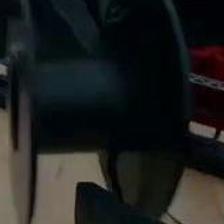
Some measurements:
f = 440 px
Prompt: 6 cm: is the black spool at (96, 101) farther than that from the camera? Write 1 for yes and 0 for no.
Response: 1

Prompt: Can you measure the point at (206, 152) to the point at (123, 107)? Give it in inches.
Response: 19.2 in.

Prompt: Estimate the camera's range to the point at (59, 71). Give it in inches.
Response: 4.8 in.

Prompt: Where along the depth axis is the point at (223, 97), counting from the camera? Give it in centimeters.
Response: 182.7 cm.

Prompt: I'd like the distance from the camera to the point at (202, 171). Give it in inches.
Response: 23.1 in.

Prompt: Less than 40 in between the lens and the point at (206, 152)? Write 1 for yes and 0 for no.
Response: 1

